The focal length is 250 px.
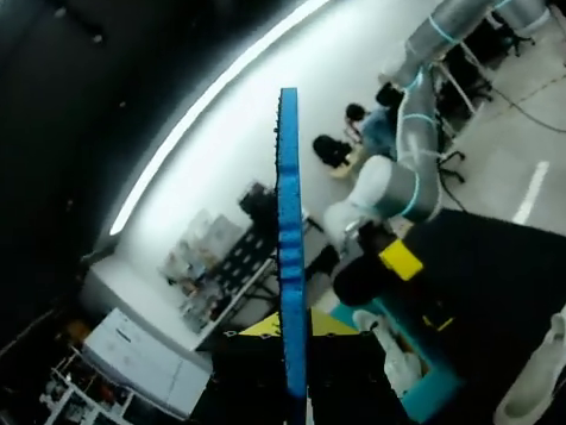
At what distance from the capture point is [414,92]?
51.7 centimetres

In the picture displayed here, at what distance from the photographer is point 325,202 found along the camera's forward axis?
317.6 cm

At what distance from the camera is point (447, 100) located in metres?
2.839

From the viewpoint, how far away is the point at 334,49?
290.1cm

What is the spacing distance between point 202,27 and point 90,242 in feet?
10.548

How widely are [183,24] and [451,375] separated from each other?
11.159 feet

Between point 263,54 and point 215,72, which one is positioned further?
point 263,54

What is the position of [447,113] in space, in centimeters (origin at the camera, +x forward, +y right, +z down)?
(291.1, 239.0, -147.7)

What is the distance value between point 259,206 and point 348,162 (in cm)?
108.1

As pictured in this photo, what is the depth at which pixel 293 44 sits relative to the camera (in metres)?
2.894

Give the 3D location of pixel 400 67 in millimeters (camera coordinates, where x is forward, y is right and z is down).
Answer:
(522, 296, -381)

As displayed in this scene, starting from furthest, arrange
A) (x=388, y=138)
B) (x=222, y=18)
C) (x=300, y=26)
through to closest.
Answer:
(x=300, y=26) > (x=222, y=18) > (x=388, y=138)

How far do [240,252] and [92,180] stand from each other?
2290mm

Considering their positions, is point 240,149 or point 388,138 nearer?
point 388,138

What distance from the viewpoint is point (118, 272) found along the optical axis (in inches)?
119.59

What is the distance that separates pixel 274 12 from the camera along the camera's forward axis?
2.423 metres

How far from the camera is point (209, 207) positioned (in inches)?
123.97

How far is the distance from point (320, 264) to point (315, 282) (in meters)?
0.278

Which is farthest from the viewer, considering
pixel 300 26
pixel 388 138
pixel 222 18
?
pixel 300 26

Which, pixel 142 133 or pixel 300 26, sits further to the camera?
pixel 300 26

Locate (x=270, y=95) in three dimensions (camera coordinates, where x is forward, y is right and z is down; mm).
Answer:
(2994, -182, -1499)

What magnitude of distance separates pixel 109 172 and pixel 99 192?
33.2 cm

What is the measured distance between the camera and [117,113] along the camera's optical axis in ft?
7.809
